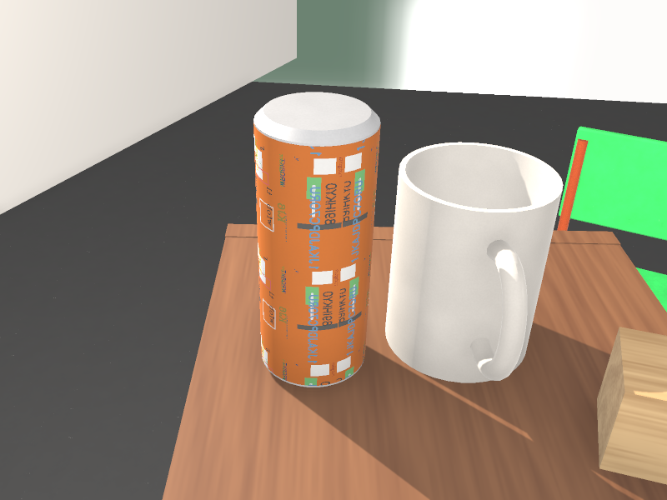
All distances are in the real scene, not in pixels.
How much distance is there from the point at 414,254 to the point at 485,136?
3.901 meters

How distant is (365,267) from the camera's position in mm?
314

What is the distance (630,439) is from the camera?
289 mm

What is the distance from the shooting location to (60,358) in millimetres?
2306

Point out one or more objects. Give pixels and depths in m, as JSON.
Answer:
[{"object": "can", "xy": [315, 233], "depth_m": 0.289}]

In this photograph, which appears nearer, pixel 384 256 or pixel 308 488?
pixel 308 488

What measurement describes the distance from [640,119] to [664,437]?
14.979ft

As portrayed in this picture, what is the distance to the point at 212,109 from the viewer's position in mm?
4316

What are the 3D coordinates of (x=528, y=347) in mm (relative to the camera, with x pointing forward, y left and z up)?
(371, -104, -52)

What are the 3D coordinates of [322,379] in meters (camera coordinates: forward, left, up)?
(0.332, 0.005, -0.062)

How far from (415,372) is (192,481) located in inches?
4.83

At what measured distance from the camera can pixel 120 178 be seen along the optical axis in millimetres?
3460

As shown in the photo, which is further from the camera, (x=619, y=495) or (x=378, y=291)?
(x=378, y=291)

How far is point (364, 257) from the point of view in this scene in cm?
31.0

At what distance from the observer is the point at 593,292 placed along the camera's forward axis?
417mm

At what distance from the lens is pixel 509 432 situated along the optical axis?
0.319 m

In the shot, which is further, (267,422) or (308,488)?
(267,422)

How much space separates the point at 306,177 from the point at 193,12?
4061mm
